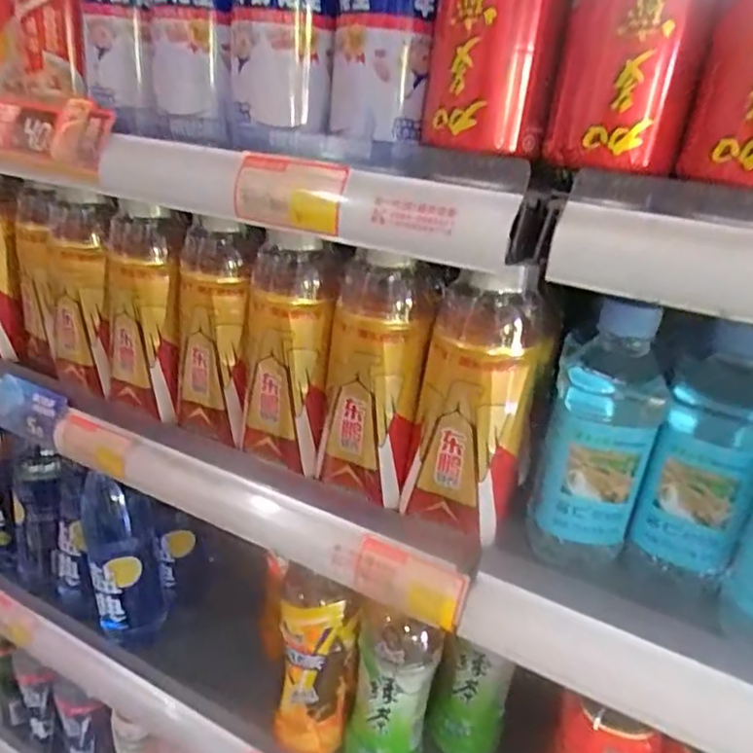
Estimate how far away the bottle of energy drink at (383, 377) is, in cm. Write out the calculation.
Edges: (395, 254), (351, 490)
Actual span ~ 15.7 cm
Span in the image = sqrt((395 - 351)**2 + (490 - 254)**2) = 240 px
Focal length ~ 620 px
Distance from the camera = focal length * actual span / span in the image = 620 * 15.7 / 240 = 40.6 cm
